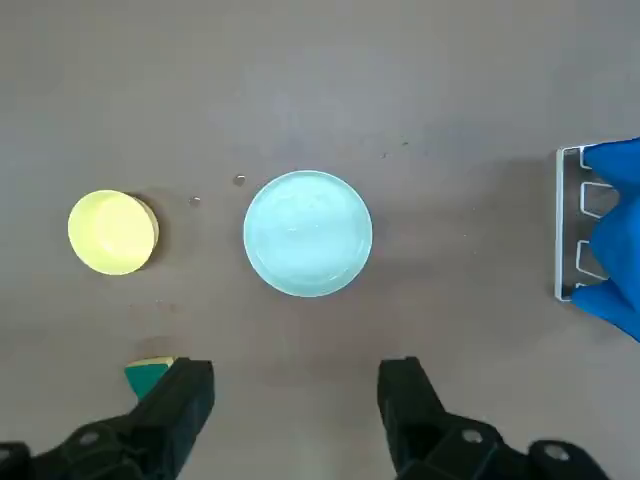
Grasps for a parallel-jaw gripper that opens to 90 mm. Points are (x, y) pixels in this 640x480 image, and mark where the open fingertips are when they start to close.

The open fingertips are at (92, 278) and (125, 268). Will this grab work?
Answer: No

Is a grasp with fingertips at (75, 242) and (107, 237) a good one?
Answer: Yes

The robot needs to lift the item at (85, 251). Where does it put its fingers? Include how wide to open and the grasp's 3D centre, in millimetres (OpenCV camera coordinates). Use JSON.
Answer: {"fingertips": [[131, 250], [141, 273]], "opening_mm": 37, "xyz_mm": [-276, 26, 571]}

